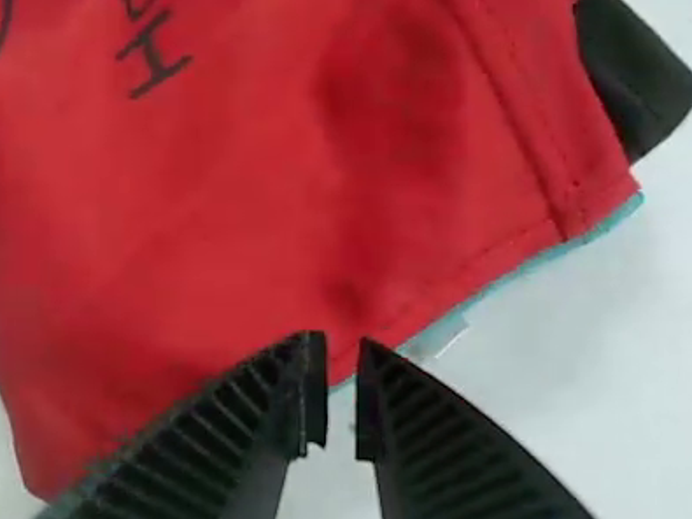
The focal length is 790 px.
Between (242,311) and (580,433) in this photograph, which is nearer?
(242,311)

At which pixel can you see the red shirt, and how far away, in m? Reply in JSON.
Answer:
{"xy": [267, 141], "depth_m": 0.171}

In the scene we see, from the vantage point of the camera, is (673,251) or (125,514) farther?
(673,251)

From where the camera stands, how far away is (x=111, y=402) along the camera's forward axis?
0.559 ft

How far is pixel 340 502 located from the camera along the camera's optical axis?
208 mm

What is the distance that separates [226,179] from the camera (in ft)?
0.563

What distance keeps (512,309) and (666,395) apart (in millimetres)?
44

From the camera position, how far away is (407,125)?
16.2 centimetres

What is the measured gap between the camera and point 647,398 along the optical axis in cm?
20.0

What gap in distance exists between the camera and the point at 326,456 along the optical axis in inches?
8.33

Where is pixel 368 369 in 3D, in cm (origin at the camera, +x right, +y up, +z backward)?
(0.4, -1.8, -12.7)

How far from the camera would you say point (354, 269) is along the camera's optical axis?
165 millimetres

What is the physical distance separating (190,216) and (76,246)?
0.026 meters

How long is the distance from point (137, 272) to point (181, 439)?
0.238 feet

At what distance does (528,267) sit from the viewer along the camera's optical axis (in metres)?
0.212

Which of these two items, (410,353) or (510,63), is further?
(410,353)

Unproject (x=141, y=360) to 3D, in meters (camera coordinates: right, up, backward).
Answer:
(-0.043, -0.021, -0.169)

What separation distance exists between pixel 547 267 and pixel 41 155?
130mm
